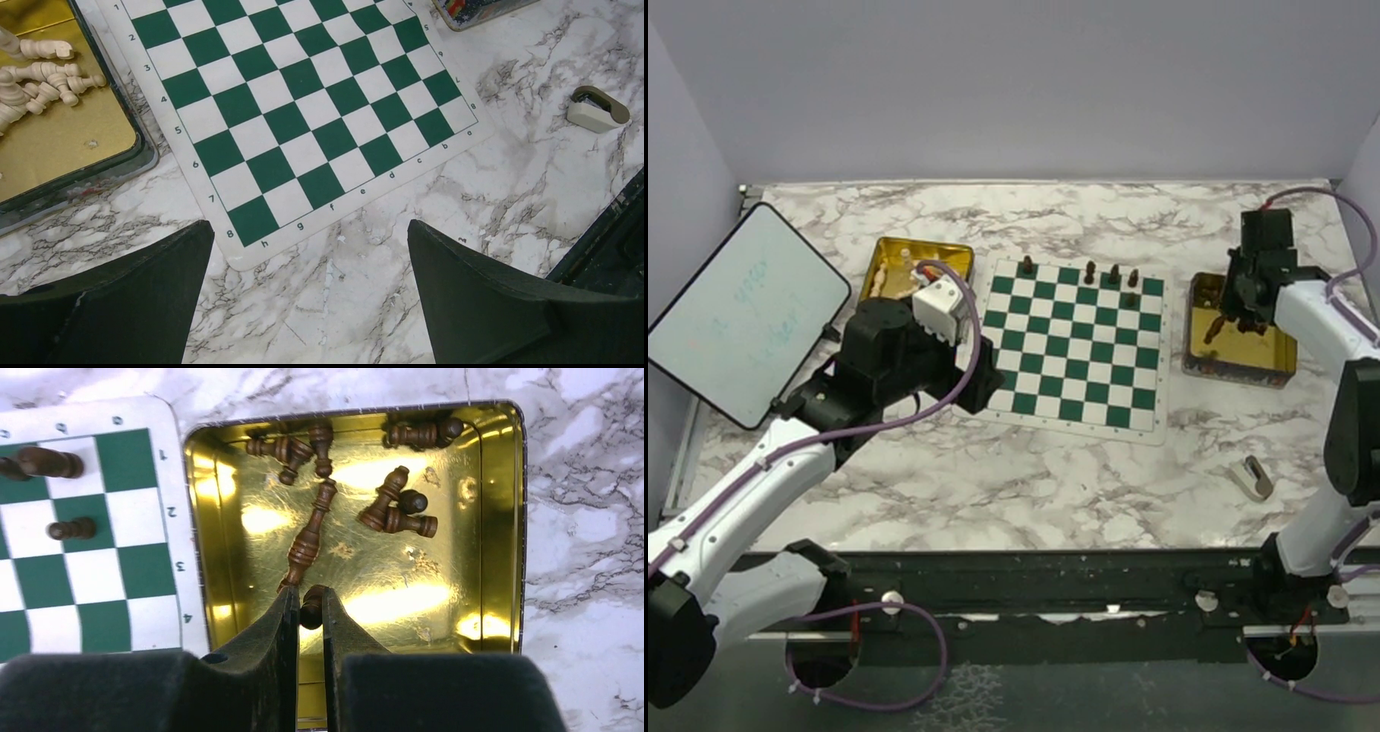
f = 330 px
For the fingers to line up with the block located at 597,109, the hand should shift 339mm to the right.
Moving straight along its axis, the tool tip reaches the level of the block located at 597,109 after 239mm.
